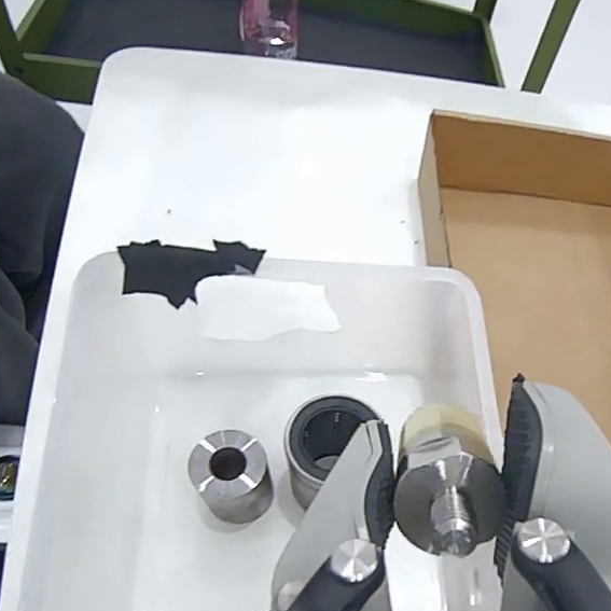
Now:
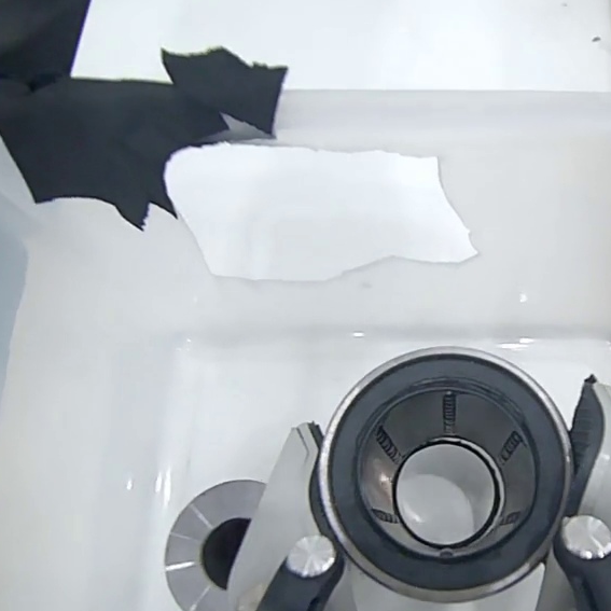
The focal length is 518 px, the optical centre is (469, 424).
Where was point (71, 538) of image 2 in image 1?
[99, 487]
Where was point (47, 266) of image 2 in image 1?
[118, 327]
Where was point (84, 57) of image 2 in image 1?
[79, 213]
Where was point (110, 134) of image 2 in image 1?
[181, 269]
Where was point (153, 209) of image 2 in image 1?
[187, 301]
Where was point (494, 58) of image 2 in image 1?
[345, 231]
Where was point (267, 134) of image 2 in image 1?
[252, 273]
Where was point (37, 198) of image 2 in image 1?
[124, 292]
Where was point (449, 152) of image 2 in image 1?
[331, 284]
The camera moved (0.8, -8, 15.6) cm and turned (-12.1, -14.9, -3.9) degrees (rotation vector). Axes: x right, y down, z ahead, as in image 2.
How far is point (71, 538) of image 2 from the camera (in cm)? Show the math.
Same point in image 1: (99, 487)
Lens distortion: too large to triangulate
Depth ~ 16.8 cm
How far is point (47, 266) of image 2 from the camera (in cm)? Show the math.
Same point in image 1: (118, 327)
Lens distortion: too large to triangulate
Depth ~ 13.7 cm
